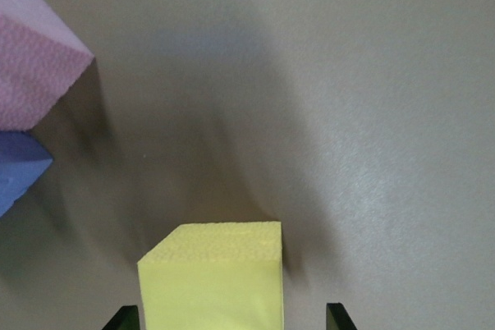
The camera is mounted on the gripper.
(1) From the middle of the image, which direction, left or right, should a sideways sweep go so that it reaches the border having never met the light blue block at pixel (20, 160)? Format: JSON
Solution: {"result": "right"}
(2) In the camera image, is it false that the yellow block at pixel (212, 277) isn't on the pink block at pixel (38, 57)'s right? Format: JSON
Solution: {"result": "yes"}
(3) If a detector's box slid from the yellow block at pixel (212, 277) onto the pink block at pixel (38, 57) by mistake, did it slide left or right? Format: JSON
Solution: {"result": "left"}
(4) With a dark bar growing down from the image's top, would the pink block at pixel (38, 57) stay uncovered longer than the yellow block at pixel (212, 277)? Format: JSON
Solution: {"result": "no"}
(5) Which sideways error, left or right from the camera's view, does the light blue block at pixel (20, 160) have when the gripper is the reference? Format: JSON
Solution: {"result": "left"}
